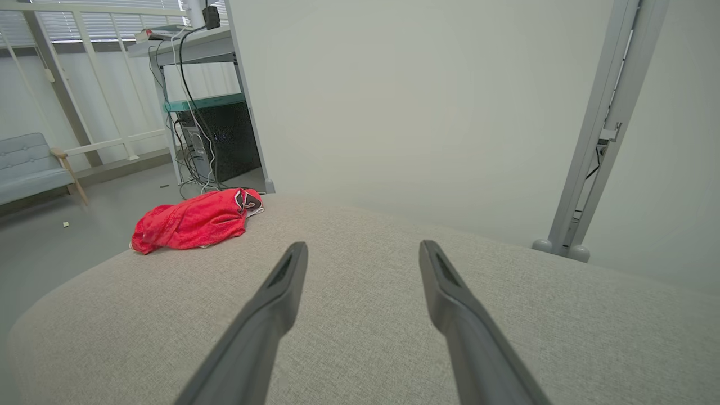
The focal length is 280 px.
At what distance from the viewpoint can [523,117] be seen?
0.556m

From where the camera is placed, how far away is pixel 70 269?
118.4cm

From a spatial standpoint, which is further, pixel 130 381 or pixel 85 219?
pixel 85 219

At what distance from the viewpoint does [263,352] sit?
0.067m

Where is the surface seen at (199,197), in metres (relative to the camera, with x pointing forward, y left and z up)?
(0.514, 0.296, 0.050)

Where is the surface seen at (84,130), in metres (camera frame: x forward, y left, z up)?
(2.122, 2.182, 0.748)

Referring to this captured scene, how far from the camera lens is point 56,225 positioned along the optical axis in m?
1.622

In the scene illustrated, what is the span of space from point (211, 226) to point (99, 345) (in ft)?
0.666

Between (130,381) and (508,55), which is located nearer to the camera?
(130,381)

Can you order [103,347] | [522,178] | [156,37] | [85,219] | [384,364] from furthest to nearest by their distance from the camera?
[85,219] → [156,37] → [522,178] → [103,347] → [384,364]

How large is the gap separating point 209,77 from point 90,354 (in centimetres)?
326.1

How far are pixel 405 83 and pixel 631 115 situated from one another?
17.42 inches

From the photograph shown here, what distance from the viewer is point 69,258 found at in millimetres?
1295

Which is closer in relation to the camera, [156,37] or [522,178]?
[522,178]

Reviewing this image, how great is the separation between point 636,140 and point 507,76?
257mm

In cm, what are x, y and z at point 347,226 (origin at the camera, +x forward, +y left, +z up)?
(47.1, 2.0, -0.3)

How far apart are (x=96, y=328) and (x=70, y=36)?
283.2 cm

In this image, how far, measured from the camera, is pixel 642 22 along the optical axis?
409 millimetres

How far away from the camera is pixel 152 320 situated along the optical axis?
0.308 metres

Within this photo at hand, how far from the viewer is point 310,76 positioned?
805 millimetres

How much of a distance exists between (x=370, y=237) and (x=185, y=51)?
1291 mm

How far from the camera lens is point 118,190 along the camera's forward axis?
2.002 m

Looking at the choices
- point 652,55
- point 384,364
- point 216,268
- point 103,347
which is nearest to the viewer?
point 384,364
